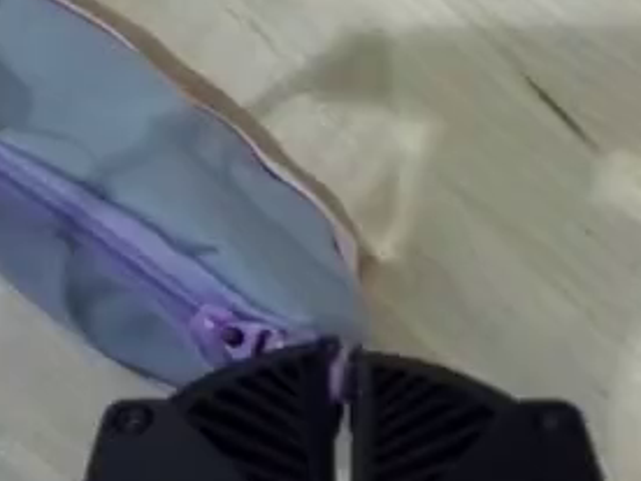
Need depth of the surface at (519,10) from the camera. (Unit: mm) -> 288mm
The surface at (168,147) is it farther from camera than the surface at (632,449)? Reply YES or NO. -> NO
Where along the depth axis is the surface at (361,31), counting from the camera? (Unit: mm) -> 293mm
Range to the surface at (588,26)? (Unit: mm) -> 287mm
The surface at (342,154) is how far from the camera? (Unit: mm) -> 300mm
